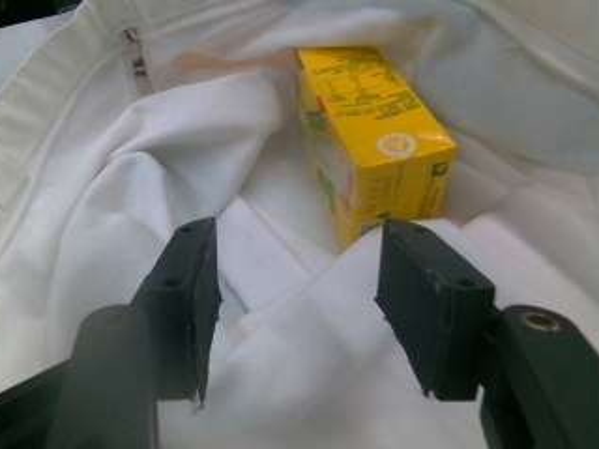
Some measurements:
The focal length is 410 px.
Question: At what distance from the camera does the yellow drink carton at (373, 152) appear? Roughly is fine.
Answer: Maybe 162mm.

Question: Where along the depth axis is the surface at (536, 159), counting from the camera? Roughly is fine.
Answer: Depth: 176mm.

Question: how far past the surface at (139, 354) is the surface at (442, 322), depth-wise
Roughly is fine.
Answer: 21mm, approximately.

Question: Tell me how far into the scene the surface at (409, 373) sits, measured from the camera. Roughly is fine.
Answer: Its depth is about 145mm.

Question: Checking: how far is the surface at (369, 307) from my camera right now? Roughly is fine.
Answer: It's about 142mm away.

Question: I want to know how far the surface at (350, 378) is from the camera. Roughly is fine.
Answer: 134mm or so.

